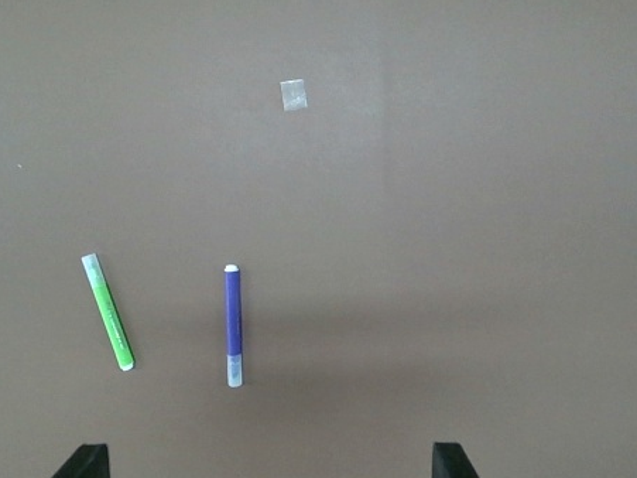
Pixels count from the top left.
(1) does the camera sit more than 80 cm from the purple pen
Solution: no
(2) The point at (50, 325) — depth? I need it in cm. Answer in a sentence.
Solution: It's about 59.3 cm away.
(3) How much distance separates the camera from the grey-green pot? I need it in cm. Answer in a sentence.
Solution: There isn't a grey-green pot in this view.
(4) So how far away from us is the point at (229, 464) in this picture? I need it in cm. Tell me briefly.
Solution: About 60.8 cm.
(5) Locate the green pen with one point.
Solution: (109, 314)
